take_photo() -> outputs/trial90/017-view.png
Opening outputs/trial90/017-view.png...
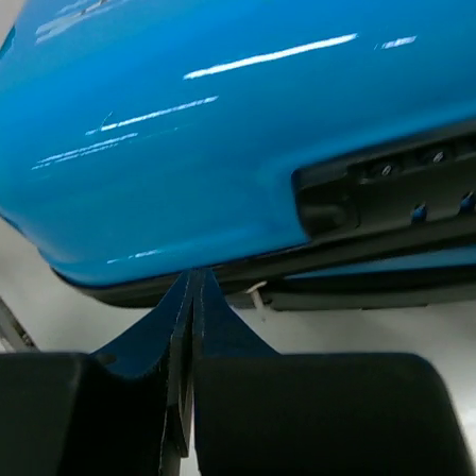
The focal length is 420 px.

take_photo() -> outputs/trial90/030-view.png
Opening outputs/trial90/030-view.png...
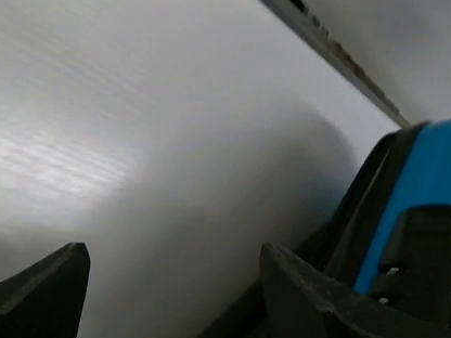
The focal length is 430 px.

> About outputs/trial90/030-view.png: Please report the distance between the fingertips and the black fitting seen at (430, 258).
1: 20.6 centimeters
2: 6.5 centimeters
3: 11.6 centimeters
3
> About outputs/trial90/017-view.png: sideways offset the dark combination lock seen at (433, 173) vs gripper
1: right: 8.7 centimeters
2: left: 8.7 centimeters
1
